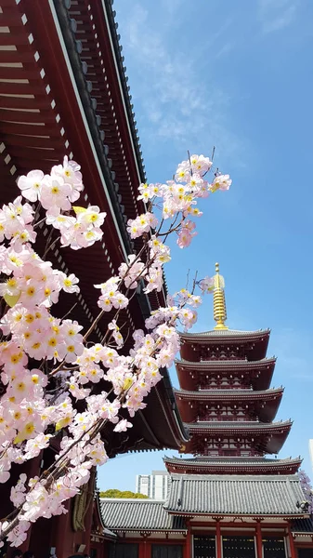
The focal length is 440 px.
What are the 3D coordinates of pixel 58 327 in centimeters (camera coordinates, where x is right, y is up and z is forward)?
(-47, -24, 212)

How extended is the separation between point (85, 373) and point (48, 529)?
5.87 m

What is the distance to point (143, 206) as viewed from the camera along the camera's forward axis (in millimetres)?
8430

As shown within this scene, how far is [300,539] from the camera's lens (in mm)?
17000

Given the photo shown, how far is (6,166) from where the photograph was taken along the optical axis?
3.62 m

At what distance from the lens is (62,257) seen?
4.93 m

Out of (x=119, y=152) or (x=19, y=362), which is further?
(x=119, y=152)

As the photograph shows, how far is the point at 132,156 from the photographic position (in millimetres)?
7395

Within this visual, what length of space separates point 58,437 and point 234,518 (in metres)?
13.0

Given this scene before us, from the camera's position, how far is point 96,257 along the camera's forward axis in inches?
186

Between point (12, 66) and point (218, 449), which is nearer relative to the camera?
point (12, 66)

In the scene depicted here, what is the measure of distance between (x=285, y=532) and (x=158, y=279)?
17.4 meters

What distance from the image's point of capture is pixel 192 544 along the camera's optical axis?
1727 centimetres

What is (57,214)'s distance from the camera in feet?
6.97

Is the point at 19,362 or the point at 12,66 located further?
the point at 12,66

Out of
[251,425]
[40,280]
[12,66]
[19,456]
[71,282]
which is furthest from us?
[251,425]

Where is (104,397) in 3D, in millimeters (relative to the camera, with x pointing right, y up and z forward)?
(-446, -1015, 3748)

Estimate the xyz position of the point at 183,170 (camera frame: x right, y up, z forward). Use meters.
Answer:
(0.23, 0.92, 3.71)

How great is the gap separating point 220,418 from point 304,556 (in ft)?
21.8

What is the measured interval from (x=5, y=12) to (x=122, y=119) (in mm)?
4239

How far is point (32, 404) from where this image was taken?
2447mm

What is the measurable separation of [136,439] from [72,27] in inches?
451

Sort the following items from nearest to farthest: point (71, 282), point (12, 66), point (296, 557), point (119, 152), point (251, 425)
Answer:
point (71, 282) < point (12, 66) < point (119, 152) < point (296, 557) < point (251, 425)
